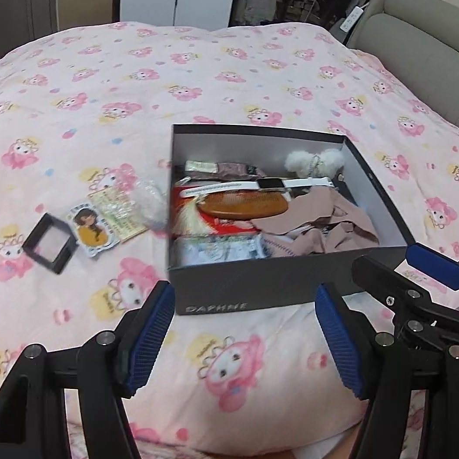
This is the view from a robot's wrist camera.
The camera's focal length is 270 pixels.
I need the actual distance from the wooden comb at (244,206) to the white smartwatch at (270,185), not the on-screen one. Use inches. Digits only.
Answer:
2.4
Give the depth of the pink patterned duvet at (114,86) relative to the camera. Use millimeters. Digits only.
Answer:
568
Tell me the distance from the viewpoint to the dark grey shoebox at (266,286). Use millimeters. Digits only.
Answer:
278
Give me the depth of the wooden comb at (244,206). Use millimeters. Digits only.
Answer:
364
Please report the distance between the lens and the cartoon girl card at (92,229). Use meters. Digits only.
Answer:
0.330
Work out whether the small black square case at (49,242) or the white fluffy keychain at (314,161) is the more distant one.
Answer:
white fluffy keychain
